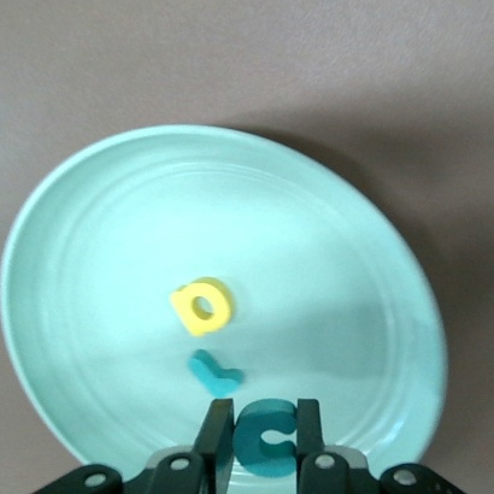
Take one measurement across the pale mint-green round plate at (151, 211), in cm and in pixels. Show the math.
Actual span ~ 19.0 cm
Edge pixels: (0, 303), (434, 299)
Apparent span = sqrt((434 - 0)**2 + (303 - 299)**2) = 434 px
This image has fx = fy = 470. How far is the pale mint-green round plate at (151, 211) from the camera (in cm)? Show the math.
Depth = focal length * actual span / apparent span = 470 * 19.0 / 434 = 20.6 cm
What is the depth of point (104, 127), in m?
0.203
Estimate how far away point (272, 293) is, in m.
0.208
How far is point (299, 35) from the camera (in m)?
0.176
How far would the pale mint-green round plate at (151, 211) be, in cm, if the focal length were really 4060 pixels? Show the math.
Depth = focal length * actual span / apparent span = 4060 * 19.0 / 434 = 177.7 cm
